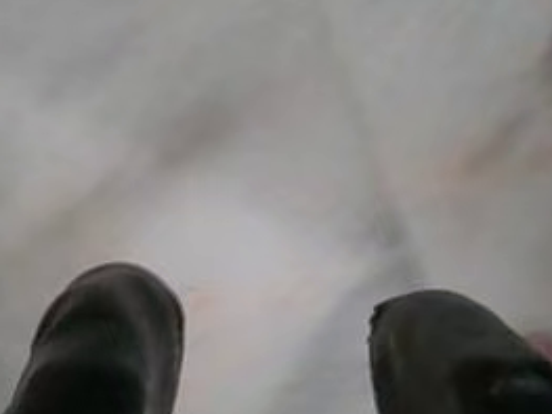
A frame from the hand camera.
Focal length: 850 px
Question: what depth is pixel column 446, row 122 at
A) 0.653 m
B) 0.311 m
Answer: A

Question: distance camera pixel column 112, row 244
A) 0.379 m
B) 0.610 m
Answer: B

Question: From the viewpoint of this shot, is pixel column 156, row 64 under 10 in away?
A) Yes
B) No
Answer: B

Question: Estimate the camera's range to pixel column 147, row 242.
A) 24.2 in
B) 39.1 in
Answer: A

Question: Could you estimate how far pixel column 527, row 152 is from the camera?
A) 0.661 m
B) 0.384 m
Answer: A

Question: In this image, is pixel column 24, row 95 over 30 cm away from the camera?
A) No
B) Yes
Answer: B

